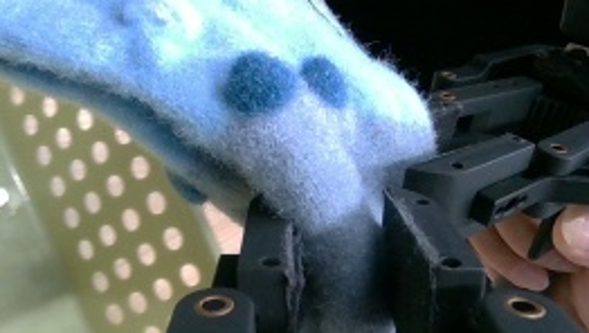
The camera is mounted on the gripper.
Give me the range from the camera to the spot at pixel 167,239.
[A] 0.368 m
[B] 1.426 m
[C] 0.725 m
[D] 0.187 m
D
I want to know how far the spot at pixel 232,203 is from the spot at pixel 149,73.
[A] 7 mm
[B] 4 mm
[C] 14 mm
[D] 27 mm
D
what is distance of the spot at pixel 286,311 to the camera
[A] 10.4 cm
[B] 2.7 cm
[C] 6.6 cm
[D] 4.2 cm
C
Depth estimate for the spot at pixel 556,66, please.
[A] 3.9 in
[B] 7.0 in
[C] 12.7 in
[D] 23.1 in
B
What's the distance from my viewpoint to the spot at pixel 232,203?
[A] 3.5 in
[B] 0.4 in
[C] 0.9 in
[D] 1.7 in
A
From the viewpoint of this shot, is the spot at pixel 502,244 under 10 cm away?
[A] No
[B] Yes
A
